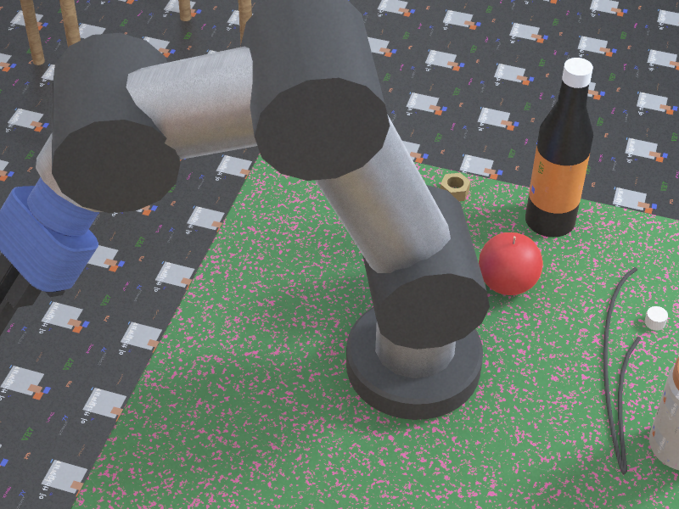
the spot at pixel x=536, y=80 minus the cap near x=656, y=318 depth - 1.63 metres
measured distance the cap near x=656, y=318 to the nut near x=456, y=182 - 0.30 metres
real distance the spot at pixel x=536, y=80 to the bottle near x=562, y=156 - 1.67 metres
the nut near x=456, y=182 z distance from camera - 1.56 metres
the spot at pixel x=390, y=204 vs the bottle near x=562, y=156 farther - the bottle near x=562, y=156
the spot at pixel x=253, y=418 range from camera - 1.33 metres
